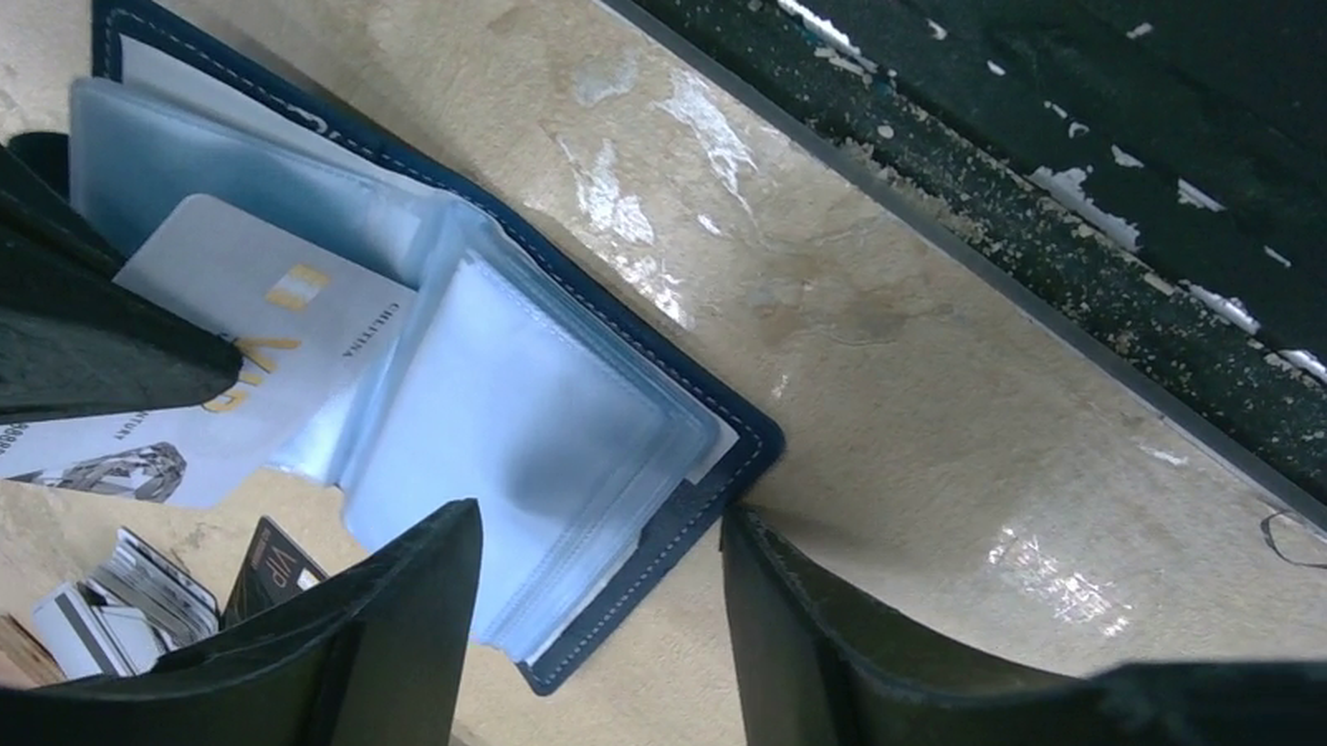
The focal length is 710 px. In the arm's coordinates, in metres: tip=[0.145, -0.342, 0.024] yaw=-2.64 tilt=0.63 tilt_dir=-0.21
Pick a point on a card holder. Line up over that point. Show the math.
Card holder: pixel (570, 599)
Spot straight below the gripper: (607, 510)
Offset right in the picture ≈ -0.010 m
Offset up in the picture ≈ -0.029 m
Picture right, in the arm's axes = (cos(yaw), sin(yaw)) = (cos(-2.64), sin(-2.64)) = (-0.877, -0.481)
Picture up, in the arm's axes = (-sin(yaw), cos(yaw)) = (0.481, -0.877)
Move = offset right × picture right + offset up × picture up = -0.010 × (-0.877, -0.481) + (-0.029) × (0.481, -0.877) = (-0.005, 0.030) m
Goal = tip + move = (0.145, -0.342) + (-0.005, 0.030) = (0.140, -0.312) m
Distance to move = √((-0.005)² + 0.030²) = 0.030 m
Lined up to begin with (within 0.02 m)? 0.030 ≥ 0.02, so no
